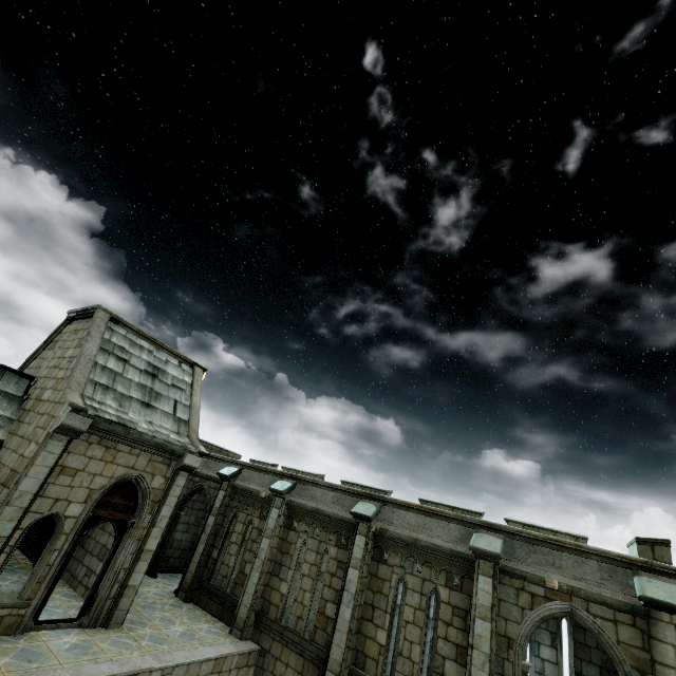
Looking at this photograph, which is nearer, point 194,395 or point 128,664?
point 128,664

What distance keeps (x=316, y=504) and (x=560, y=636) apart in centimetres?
818

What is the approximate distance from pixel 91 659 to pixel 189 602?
572 cm

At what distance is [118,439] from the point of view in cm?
968

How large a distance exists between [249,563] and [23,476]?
8.10m

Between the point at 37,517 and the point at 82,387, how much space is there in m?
3.22

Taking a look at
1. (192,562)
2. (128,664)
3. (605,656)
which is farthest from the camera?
(192,562)

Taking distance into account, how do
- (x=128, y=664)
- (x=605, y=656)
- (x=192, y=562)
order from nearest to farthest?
(x=128, y=664), (x=605, y=656), (x=192, y=562)

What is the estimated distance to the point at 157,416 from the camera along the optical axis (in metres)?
11.3

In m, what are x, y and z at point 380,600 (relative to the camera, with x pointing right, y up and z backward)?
(1.26, -7.75, -9.98)

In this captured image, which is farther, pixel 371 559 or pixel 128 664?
pixel 371 559

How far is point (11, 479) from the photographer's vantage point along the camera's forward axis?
8.19m

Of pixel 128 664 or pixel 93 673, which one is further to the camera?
pixel 128 664

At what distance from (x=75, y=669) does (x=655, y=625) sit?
1216 cm

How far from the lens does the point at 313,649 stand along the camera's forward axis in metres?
10.0

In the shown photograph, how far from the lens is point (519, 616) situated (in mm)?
8211

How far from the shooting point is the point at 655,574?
24.8 ft

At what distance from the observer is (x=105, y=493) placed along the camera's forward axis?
951cm

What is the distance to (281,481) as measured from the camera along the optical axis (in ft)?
44.1

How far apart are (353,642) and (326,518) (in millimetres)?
3355

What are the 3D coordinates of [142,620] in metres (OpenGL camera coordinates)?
(-5.97, -8.61, -10.30)

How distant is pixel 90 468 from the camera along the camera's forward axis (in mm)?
9125

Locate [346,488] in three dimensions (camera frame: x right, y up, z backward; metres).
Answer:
(0.32, -5.38, -12.07)
